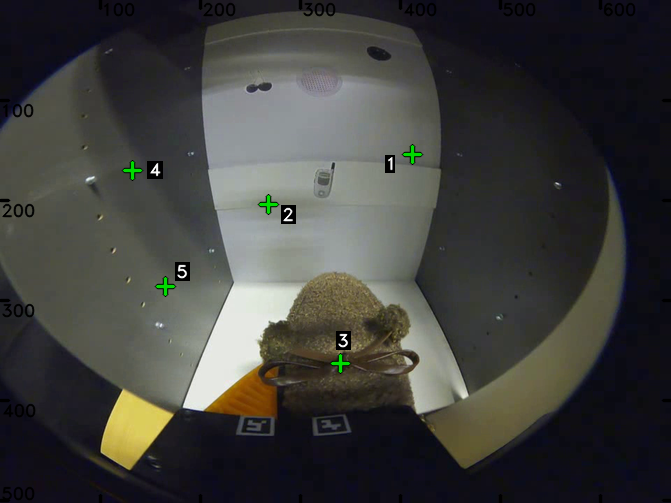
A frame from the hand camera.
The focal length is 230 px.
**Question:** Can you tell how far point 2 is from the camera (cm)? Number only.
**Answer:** 31.8

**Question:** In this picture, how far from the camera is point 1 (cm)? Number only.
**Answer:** 29.6

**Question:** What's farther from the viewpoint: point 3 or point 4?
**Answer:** point 4

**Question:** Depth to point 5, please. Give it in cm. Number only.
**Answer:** 18.1

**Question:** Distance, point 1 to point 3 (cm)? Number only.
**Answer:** 31.9

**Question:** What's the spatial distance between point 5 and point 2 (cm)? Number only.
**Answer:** 19.6

